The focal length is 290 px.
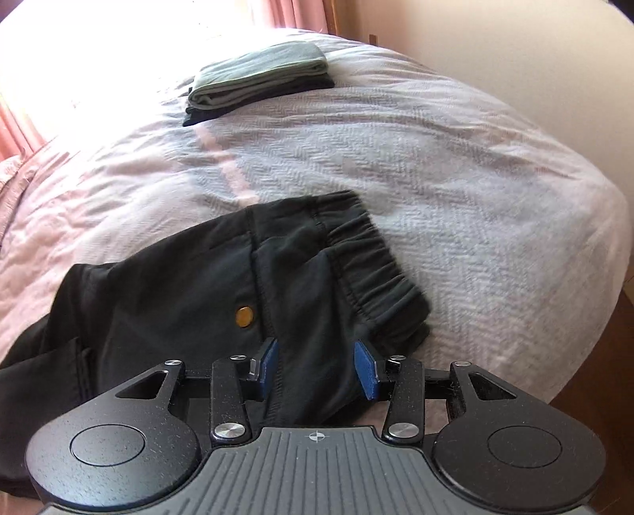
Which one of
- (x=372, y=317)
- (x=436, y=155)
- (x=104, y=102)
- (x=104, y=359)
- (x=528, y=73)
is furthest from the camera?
(x=104, y=102)

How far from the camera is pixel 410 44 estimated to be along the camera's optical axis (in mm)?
1313

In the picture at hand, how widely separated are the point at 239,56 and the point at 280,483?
2.792ft

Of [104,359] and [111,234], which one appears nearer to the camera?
[104,359]

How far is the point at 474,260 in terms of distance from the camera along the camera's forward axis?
0.753 ft

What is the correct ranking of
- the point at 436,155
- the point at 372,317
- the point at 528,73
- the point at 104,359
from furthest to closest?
the point at 528,73 > the point at 436,155 > the point at 104,359 > the point at 372,317

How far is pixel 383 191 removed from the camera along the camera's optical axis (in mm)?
313

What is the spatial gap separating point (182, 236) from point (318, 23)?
1955mm

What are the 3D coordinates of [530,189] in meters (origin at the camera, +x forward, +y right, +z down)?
(0.274, 0.250, -0.100)

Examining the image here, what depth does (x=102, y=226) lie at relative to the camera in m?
0.37

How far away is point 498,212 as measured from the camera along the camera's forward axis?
257mm

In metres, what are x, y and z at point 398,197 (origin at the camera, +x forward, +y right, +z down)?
(0.305, 0.085, -0.083)

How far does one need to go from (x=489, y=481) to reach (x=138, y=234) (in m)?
0.41

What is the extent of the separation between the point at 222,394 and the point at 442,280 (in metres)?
0.20

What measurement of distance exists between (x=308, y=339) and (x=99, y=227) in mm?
400

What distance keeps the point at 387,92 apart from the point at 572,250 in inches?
15.63

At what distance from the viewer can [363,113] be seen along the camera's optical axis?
1.331 feet

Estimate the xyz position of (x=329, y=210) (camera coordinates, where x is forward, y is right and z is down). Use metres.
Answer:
(0.255, 0.009, -0.055)

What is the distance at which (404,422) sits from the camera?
0.06 metres

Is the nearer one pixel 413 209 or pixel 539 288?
pixel 539 288

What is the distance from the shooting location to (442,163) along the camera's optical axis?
314 mm

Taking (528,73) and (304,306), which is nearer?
(304,306)

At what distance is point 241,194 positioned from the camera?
0.36 metres
